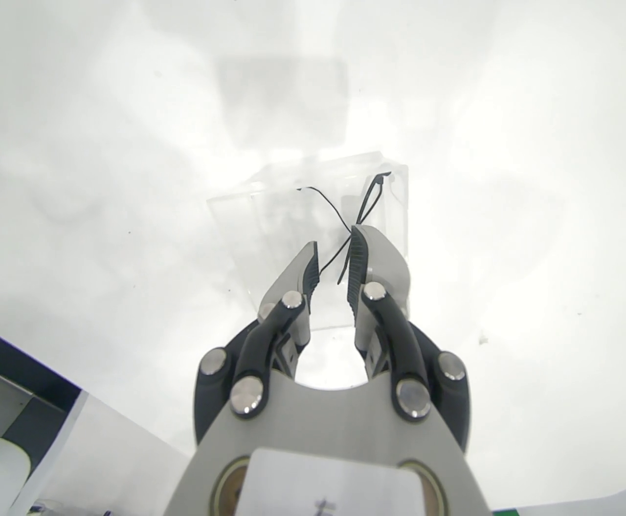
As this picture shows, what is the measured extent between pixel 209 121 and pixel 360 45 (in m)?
0.09

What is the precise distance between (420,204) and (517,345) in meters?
0.18

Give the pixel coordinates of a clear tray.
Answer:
(235, 215)

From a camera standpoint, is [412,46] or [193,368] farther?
[193,368]

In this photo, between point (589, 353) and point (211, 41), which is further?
point (589, 353)

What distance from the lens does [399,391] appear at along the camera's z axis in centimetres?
5.6

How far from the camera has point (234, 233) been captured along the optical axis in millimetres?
152

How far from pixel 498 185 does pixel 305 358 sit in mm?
213

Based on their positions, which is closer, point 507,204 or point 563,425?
point 507,204

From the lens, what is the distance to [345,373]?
22.3cm

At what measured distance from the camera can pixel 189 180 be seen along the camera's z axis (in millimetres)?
136

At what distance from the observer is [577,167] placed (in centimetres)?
13.5

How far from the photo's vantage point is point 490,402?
246mm

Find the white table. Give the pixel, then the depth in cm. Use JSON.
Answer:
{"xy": [122, 146], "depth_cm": 12.7}

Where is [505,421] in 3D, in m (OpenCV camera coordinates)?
(0.209, 0.218, 0.263)

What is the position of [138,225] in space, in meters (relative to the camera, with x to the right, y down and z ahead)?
(-0.132, -0.011, 0.149)

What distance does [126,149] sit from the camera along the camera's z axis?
0.13 m

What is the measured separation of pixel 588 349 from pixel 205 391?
0.32 meters

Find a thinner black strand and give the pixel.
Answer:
(337, 212)

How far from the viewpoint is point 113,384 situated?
230 millimetres

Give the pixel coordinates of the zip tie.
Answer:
(364, 205)
